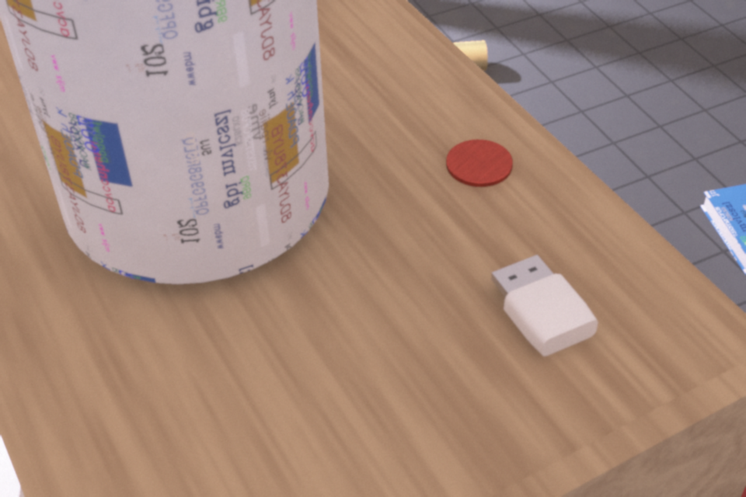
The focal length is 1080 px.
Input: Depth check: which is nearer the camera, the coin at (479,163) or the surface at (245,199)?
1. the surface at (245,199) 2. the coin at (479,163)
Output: 1
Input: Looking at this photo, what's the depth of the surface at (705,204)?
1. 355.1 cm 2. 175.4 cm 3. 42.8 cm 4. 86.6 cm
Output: 4
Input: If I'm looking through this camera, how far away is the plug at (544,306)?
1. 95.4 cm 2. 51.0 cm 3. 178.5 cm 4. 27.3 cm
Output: 4
